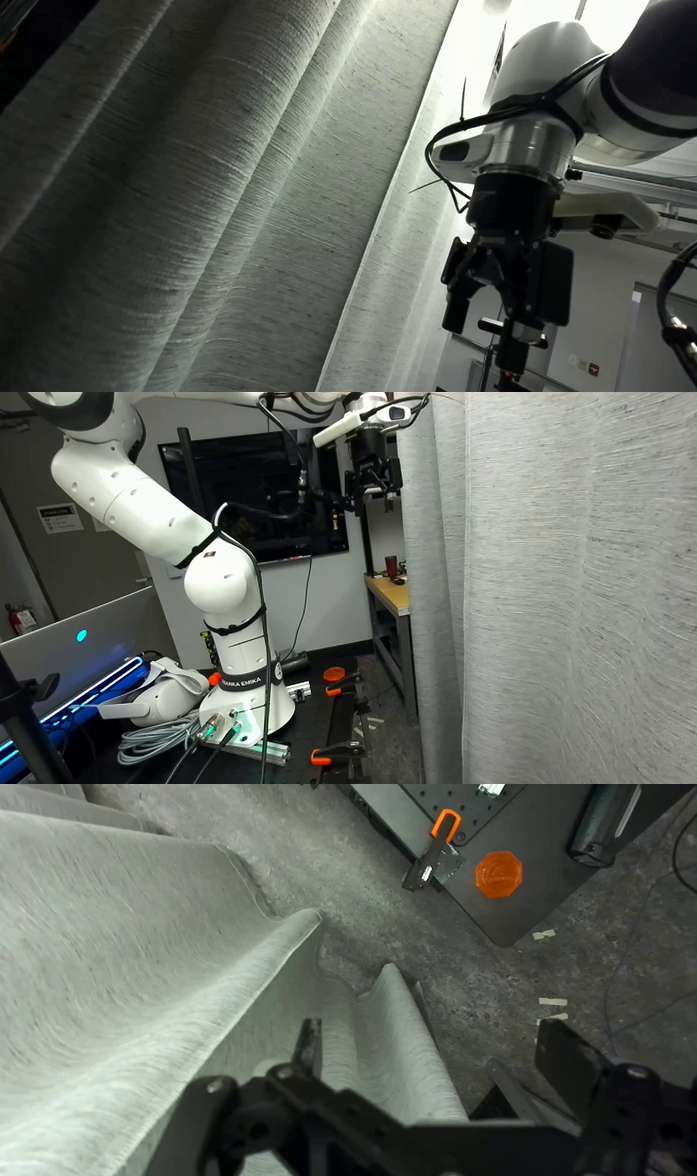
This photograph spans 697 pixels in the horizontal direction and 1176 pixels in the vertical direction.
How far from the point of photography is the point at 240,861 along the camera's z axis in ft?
4.965

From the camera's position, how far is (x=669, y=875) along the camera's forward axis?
4.772ft

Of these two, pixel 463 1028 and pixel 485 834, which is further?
pixel 463 1028

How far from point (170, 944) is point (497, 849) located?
0.582 meters

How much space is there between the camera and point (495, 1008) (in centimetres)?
160.2

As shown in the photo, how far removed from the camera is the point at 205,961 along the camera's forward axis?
826mm

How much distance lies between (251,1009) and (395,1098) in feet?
0.980

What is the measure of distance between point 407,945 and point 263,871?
0.624m

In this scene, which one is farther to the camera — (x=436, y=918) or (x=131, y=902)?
(x=436, y=918)

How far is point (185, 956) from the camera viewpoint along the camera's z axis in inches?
30.18

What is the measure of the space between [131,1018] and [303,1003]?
49.3 cm

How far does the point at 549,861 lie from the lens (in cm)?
57.5

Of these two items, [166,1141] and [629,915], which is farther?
[629,915]

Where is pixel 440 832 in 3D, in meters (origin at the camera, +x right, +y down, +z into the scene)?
(0.123, -0.203, 0.547)

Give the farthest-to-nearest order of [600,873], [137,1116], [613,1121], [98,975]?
1. [600,873]
2. [98,975]
3. [137,1116]
4. [613,1121]

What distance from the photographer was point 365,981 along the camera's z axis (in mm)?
1598

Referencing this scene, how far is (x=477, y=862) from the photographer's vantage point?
581 millimetres

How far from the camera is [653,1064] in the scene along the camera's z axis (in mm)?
1607

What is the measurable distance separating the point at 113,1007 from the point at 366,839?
45.62 inches

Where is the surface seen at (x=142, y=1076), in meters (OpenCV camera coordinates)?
(-0.168, 0.078, 0.323)

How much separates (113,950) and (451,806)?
526 mm

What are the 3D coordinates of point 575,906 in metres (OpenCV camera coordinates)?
(0.844, -0.282, 1.492)

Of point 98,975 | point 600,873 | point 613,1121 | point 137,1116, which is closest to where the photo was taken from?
point 613,1121
